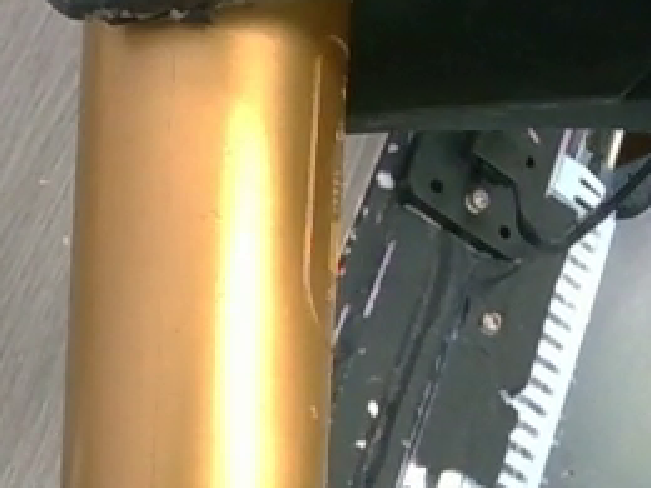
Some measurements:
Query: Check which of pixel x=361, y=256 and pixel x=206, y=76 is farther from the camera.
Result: Pixel x=361, y=256.
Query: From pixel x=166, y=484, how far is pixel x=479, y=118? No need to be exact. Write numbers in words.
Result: Seven centimetres.
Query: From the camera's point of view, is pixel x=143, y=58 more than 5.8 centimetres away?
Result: Yep.
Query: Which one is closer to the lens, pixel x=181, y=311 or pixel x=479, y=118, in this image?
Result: Pixel x=181, y=311.
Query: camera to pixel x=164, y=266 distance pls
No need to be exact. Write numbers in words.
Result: Twelve centimetres.
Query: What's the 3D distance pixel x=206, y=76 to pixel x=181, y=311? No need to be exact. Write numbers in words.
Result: Three centimetres.
